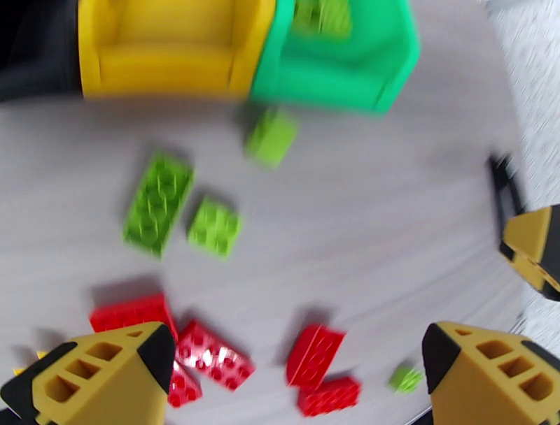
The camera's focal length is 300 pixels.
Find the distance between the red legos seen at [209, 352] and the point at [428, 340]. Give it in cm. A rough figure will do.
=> Roughly 16 cm.
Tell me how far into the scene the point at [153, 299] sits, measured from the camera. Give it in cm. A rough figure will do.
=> Roughly 19 cm.
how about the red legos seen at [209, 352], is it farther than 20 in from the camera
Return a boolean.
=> False
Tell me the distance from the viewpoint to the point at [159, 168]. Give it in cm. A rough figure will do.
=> Roughly 18 cm.
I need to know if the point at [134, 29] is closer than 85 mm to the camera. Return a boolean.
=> False
